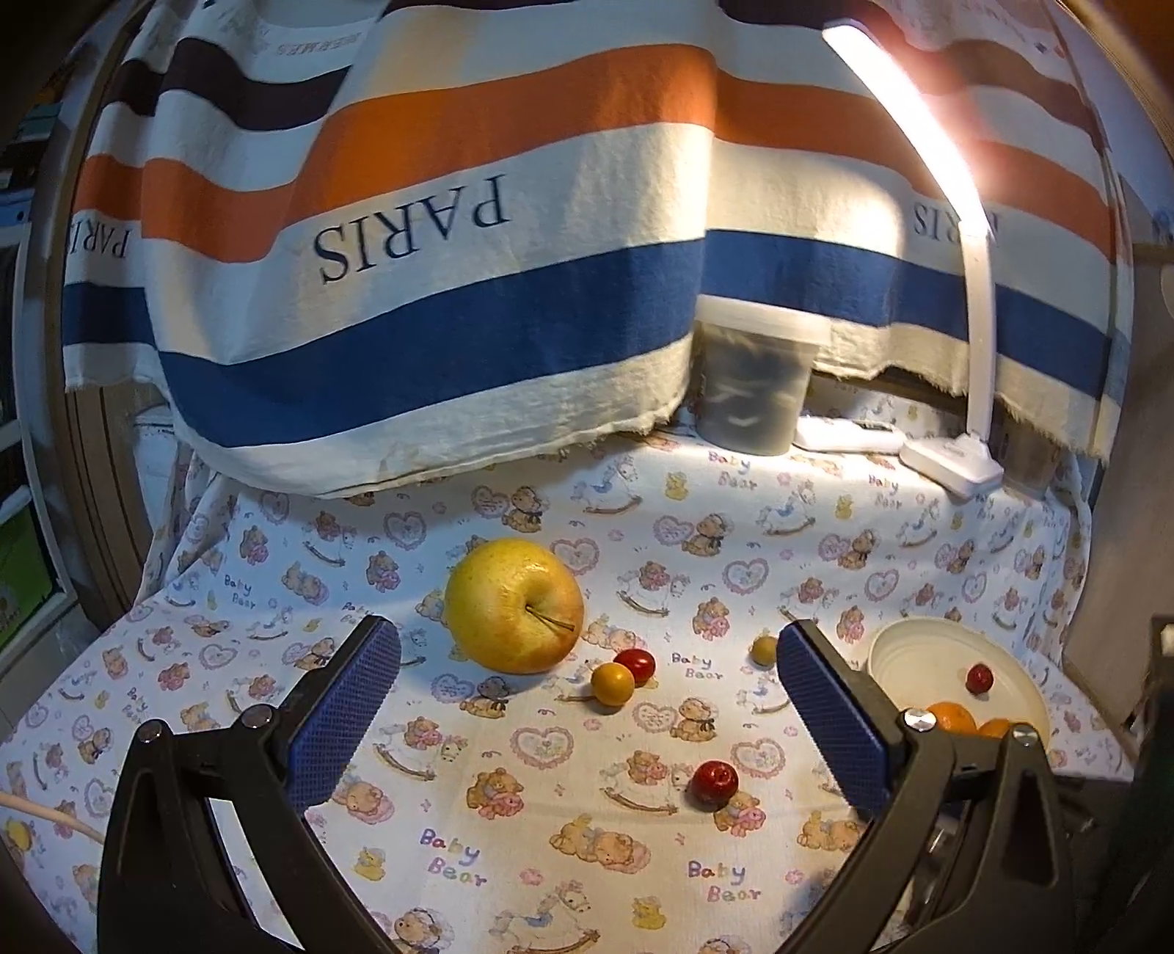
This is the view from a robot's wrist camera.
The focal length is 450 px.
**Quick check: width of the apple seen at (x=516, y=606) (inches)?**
3.5

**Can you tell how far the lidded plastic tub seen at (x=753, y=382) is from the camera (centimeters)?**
29.3

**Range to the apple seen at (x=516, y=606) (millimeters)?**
259

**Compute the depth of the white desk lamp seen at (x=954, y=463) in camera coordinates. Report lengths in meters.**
0.290

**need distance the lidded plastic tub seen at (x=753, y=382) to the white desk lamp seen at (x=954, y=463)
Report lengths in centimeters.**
20.7

